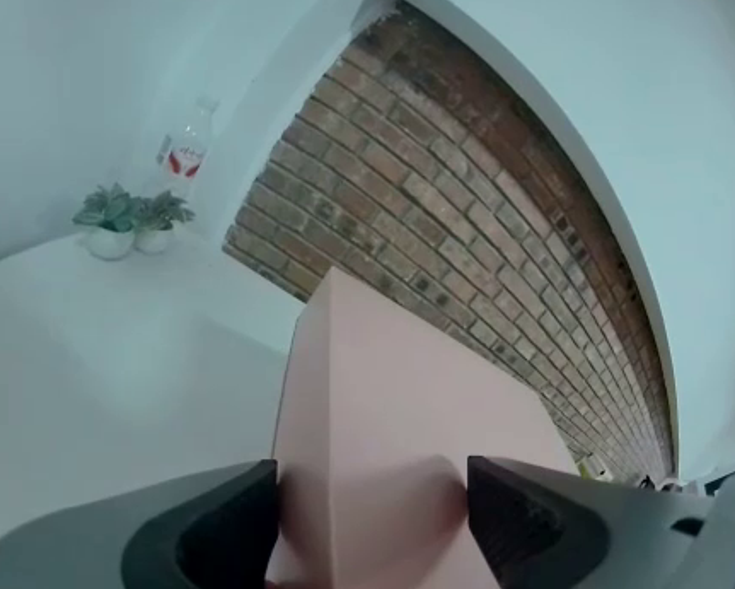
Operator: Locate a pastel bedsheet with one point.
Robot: I don't see the pastel bedsheet anywhere in the frame.
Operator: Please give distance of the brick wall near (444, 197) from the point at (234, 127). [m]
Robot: 0.493 meters
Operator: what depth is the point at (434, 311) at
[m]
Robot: 0.747 meters
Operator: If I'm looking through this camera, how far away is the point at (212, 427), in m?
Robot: 0.197 meters
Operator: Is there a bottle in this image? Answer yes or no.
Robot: yes
